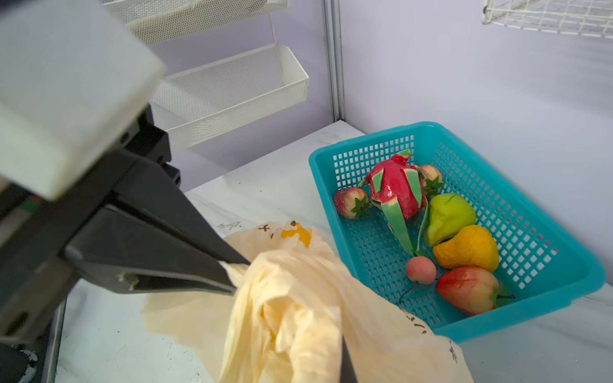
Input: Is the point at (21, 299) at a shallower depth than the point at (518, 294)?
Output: Yes
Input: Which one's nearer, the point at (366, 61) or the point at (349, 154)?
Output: Should be the point at (349, 154).
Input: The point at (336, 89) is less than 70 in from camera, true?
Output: Yes
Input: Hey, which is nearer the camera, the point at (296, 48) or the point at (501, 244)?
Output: Pretty sure it's the point at (501, 244).
